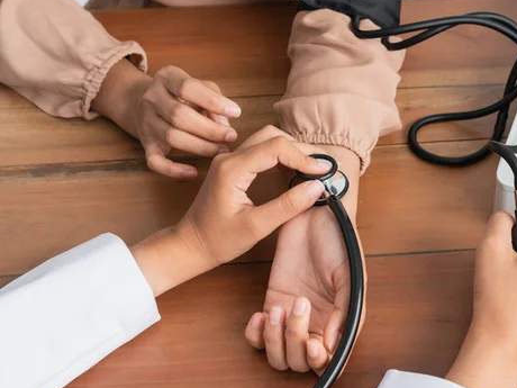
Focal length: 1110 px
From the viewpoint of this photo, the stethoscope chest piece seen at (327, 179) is 100.2 cm away.
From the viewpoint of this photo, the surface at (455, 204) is 108.5 cm away.
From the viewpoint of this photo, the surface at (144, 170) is 114.5 cm away.
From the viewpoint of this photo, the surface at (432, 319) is 98.5 cm away.
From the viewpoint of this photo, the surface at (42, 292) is 95.3 cm away.
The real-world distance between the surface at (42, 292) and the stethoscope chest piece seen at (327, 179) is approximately 26.9 cm.
